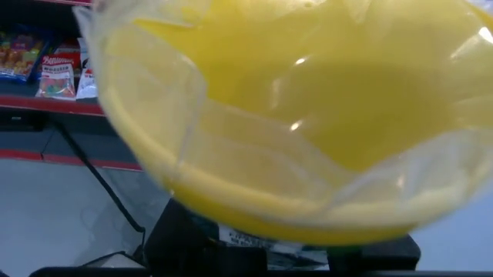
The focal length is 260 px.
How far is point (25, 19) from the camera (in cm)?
90.8
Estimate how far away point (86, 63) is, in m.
0.84
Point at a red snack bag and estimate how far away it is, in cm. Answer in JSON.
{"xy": [57, 85], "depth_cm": 82.2}
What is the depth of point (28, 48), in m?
0.87
